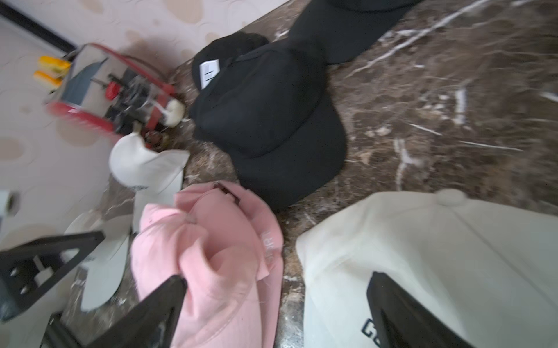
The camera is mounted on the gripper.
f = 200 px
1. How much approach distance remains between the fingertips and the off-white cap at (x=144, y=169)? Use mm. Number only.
251
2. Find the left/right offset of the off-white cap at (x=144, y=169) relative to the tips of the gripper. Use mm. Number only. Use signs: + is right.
-243
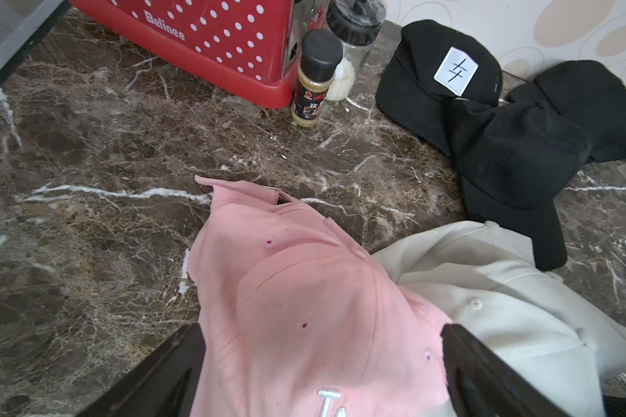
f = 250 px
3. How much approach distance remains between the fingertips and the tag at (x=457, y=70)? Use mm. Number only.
333
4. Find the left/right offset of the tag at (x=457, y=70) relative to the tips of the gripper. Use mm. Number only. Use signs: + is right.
198
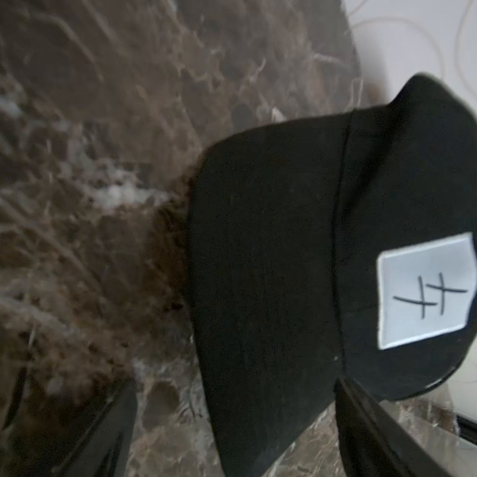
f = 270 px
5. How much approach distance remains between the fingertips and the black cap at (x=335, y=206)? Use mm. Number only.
56
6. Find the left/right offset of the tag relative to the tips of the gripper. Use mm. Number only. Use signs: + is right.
95
